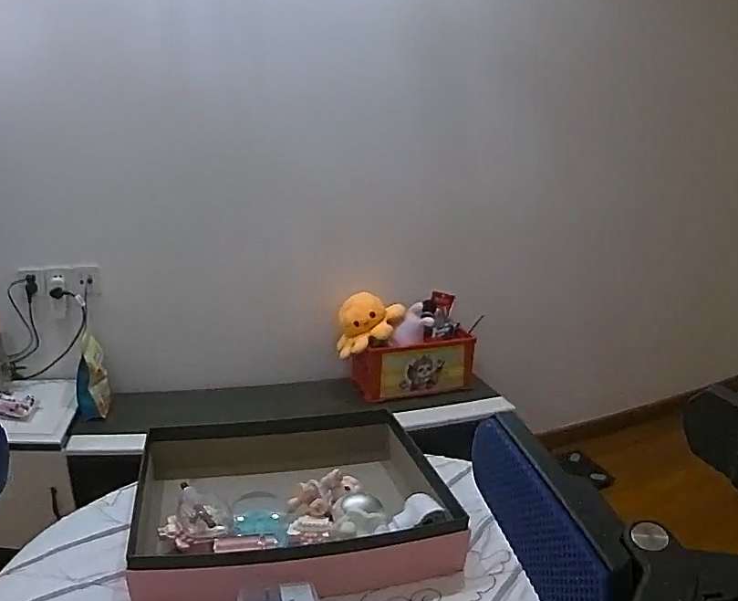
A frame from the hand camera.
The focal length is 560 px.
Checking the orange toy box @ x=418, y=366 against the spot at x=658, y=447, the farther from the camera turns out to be the spot at x=658, y=447.
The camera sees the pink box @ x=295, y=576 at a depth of 0.40 metres.
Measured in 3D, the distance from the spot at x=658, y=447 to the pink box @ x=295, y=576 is 2.00 metres.
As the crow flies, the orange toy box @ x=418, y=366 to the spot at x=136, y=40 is 1.20 metres.
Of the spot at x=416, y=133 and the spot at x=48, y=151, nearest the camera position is the spot at x=48, y=151.
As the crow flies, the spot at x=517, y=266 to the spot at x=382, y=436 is 1.30 metres.
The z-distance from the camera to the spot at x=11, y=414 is 1.19 metres.
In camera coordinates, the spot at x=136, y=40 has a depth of 1.34 metres.
